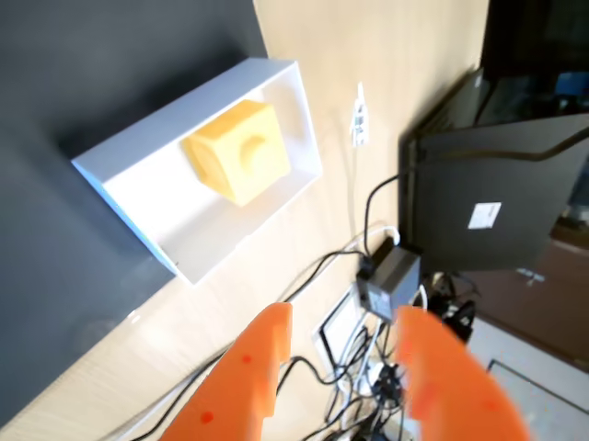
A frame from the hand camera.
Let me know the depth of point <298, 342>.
The camera is 39.0 centimetres from point <298, 342>.
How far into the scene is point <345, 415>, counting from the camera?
I'd say 59.6 centimetres.
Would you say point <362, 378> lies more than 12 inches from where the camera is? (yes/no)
Yes.
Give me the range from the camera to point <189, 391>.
Point <189, 391> sits about 27.5 centimetres away.
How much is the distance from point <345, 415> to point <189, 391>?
Around 42.8 centimetres.
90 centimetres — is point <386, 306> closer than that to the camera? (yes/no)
Yes.
